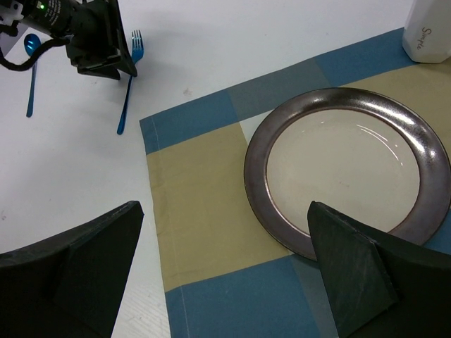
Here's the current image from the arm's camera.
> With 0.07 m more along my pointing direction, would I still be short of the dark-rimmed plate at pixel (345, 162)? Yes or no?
yes
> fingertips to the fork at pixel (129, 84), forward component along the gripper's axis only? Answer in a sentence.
Along the gripper's pointing direction, the fork at pixel (129, 84) lies ahead of the fingertips by 0.349 m.
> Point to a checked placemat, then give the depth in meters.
(204, 212), 0.362 m
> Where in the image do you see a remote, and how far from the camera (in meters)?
I don't see a remote.
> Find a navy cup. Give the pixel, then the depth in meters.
This image doesn't seem to have a navy cup in it.
